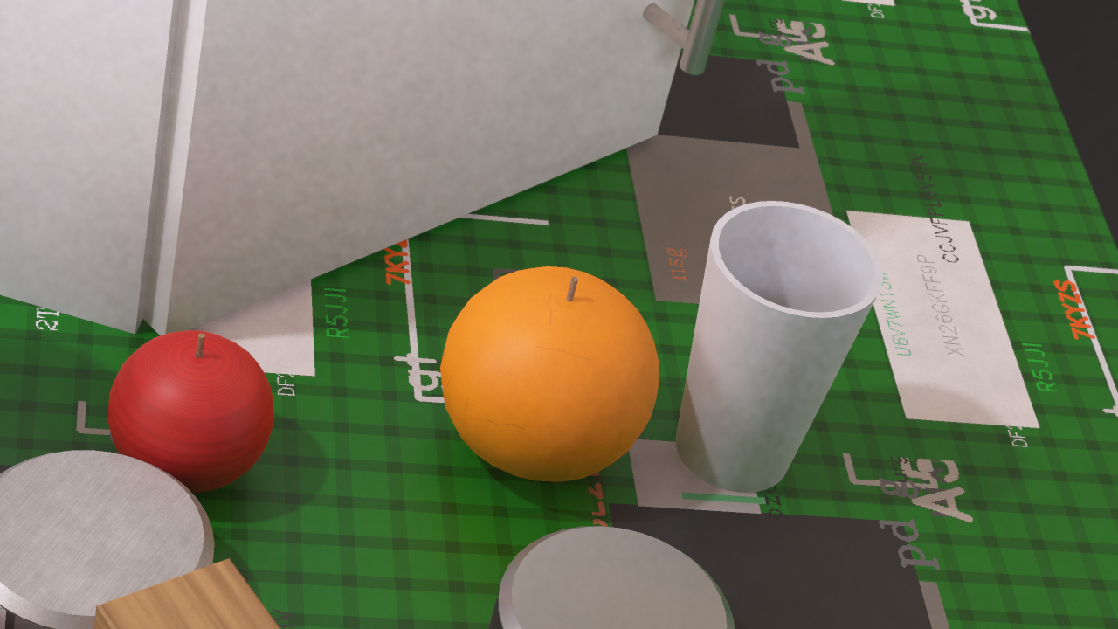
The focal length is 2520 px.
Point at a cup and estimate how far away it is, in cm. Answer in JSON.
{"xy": [766, 344], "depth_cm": 92.6}
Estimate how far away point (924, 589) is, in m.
0.967
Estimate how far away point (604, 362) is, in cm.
92.4
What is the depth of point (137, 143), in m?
0.927
